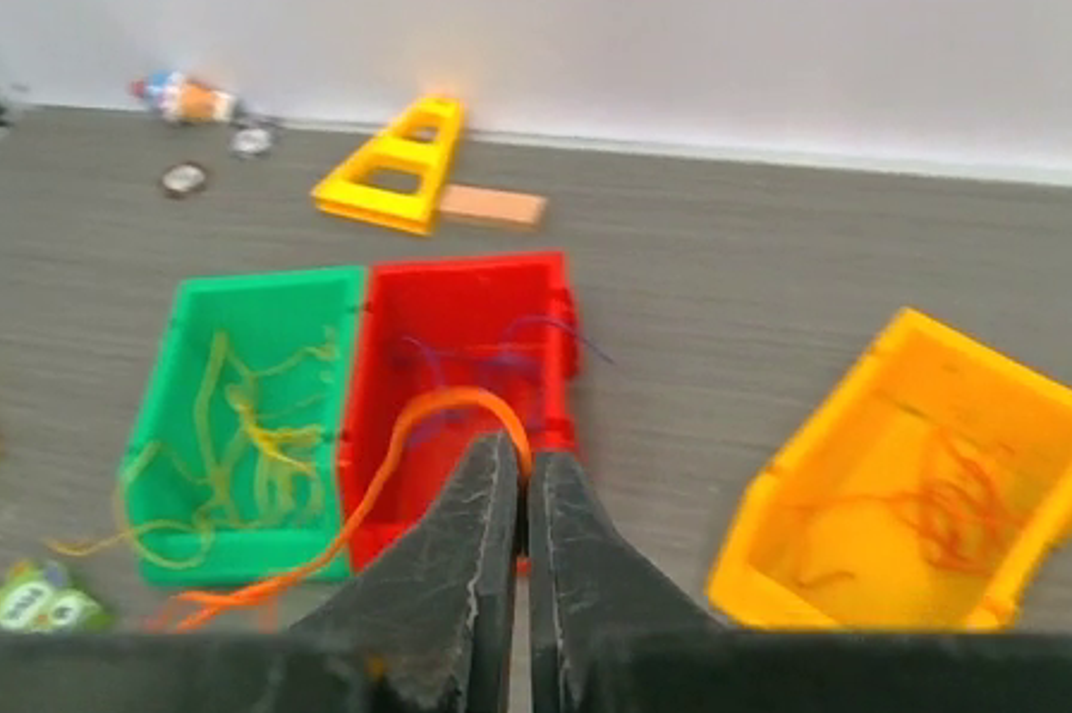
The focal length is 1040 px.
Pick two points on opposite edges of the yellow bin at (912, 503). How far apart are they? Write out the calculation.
Physical size ≈ 12.2 cm
Opposite edges: (785, 445), (1034, 569)
Size in the image = √((1034 − 785)² + (569 − 445)²) = 278 px
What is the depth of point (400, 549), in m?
0.102
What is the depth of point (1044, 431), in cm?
51.5
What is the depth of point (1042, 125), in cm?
67.6
